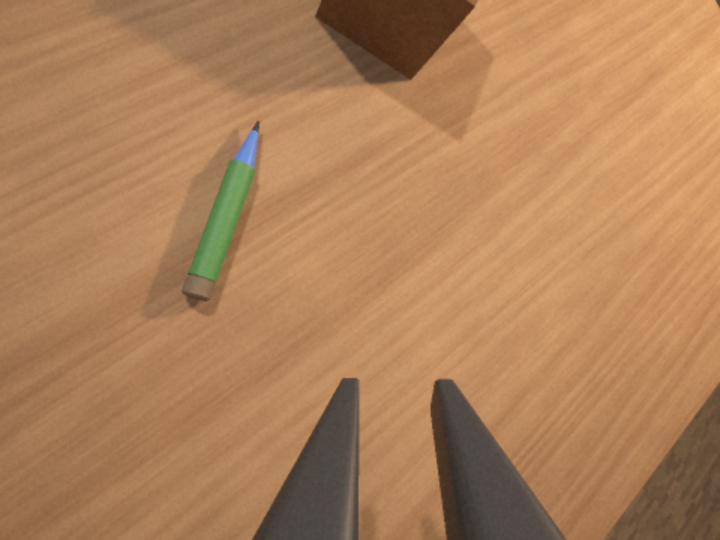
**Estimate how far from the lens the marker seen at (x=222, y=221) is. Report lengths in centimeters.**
Depth: 19.6 centimeters.

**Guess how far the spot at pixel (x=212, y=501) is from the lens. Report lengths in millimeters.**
About 190 millimeters from the camera.

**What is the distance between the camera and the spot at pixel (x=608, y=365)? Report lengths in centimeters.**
Close to 27.9 centimeters.

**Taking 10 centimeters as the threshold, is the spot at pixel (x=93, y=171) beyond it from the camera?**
yes

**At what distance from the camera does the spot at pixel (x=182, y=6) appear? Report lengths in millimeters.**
Depth: 216 millimeters.

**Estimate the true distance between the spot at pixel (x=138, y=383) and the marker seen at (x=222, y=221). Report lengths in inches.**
Somewhere around 3.0 inches.

